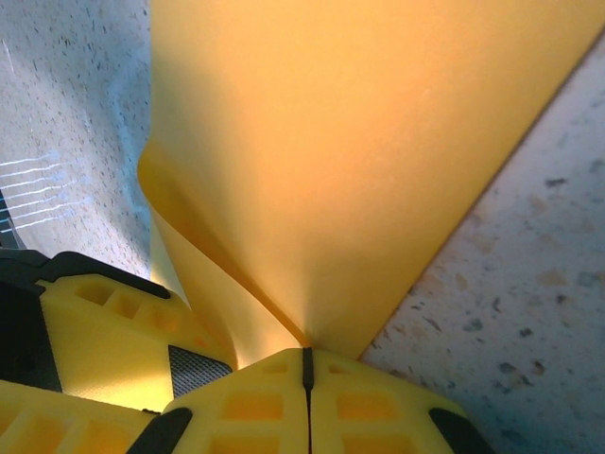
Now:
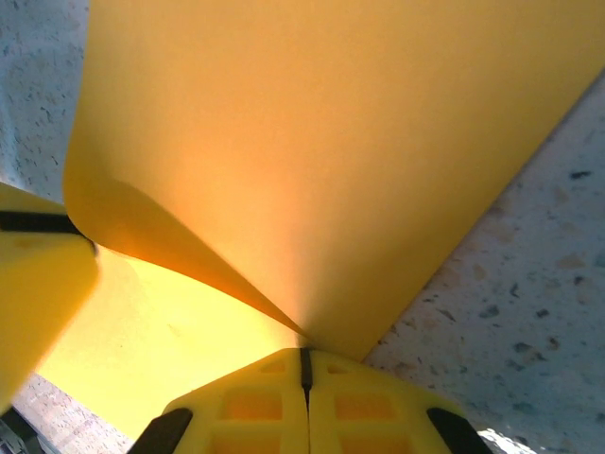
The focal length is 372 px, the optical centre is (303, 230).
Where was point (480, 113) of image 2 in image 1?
[454, 115]
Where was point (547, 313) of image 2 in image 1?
[531, 333]
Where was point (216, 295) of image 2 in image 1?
[241, 285]
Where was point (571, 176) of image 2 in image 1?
[546, 183]
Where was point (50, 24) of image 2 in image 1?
[126, 43]
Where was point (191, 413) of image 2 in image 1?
on the gripper
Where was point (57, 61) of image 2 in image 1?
[130, 73]
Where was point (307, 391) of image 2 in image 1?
on the gripper
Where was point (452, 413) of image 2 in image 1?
on the gripper
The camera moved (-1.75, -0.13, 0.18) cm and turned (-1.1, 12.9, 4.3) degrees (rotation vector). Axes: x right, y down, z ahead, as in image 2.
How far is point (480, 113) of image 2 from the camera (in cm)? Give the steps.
Same point in image 1: (454, 115)
Lens distortion: small
With the camera's turn undone = (454, 115) rotated by (1.1, -12.9, -4.3) degrees = (355, 107)
Disparity in x = 355 - 480 = -125 px
Pixels from centre = 355 - 303 = 52 px
Depth = (focal length * move right - pixels from centre * move ahead) / disparity = (372 * (-1.75) - 52 * 0.18) / (-125) = (-651 - 9.36) / (-125) = -660.36 / (-125) = 5.3 cm
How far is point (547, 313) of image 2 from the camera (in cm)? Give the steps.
Same point in image 1: (531, 333)
Lens distortion: small
With the camera's turn undone = (531, 333) rotated by (1.1, -12.9, -4.3) degrees = (433, 303)
Disparity in x = 433 - 547 = -114 px
Pixels from centre = 433 - 303 = 130 px
Depth = (focal length * move right - pixels from centre * move ahead) / disparity = (372 * (-1.75) - 130 * 0.18) / (-114) = (-651 - 23.4) / (-114) = -674.4 / (-114) = 5.9 cm
